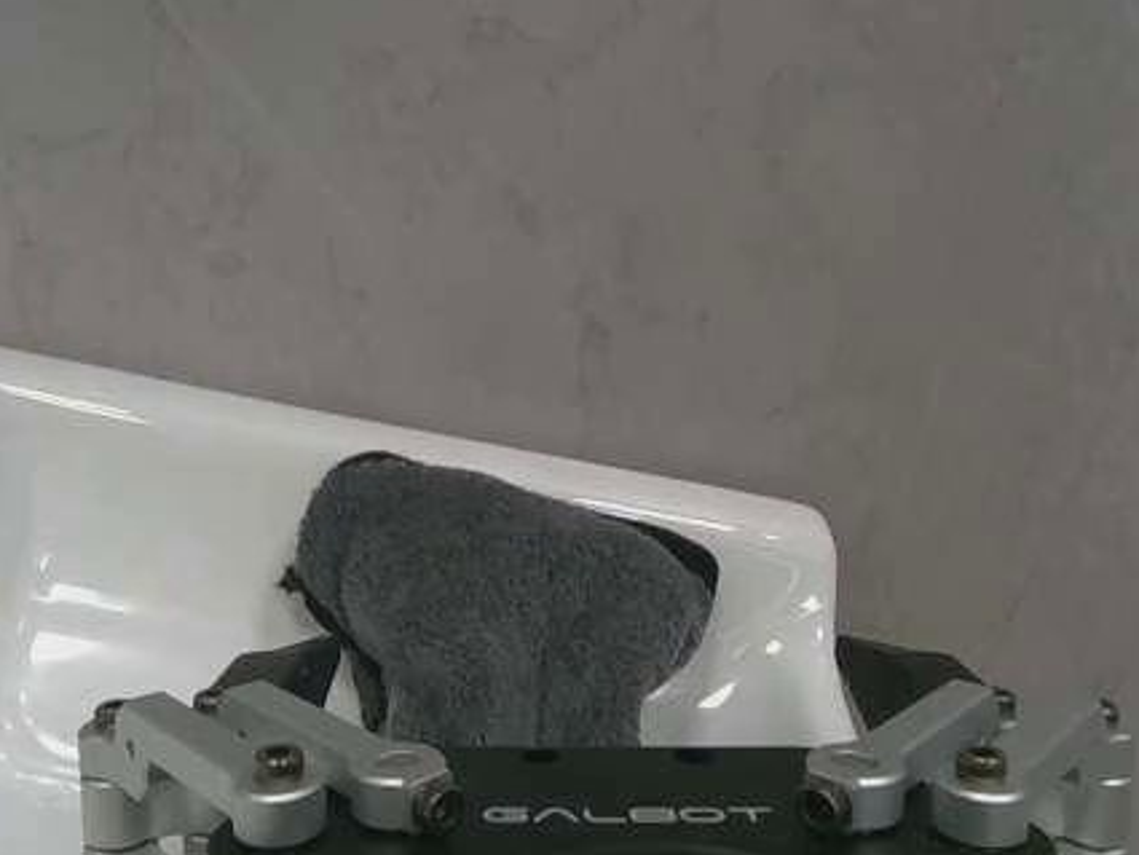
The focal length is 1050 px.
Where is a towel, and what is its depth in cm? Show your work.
Position in the image: (502, 604)
Opposite edges: (292, 558), (669, 680)
Apparent span = √((669 - 292)² + (680 - 558)²) = 396 px
True span ≈ 9.6 cm
Distance = focal length × true span / apparent span = 1050 × 9.6 / 396 = 25.5 cm
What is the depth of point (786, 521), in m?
0.31
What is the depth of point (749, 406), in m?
0.31
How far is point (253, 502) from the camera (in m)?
0.28
